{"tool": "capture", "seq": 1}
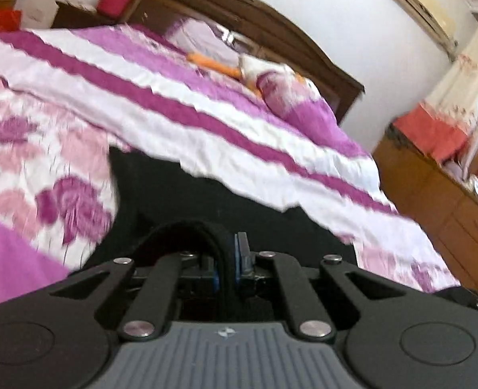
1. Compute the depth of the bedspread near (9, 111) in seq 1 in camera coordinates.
Roughly 33 centimeters.
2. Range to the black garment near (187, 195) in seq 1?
Roughly 43 centimeters.
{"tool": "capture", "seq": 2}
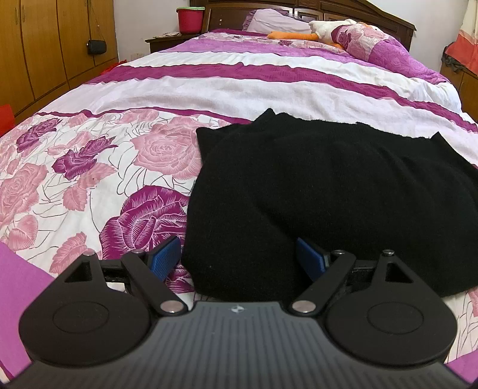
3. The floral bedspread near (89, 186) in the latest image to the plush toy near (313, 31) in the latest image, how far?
Roughly 165 centimeters.
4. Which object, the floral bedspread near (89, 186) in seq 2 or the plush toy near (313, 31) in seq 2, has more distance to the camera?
The plush toy.
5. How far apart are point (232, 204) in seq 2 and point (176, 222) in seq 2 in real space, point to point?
Roughly 5 centimeters.
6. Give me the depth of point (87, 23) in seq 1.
Roughly 153 centimeters.
